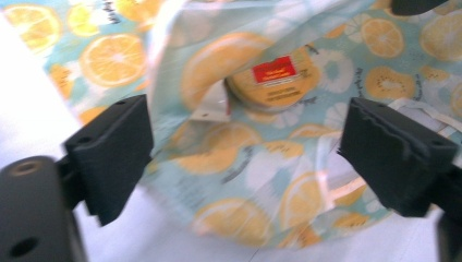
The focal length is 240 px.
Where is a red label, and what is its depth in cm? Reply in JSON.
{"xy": [272, 79], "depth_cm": 18.7}
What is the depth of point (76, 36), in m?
0.188
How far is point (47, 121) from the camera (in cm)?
17.5
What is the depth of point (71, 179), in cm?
6.2
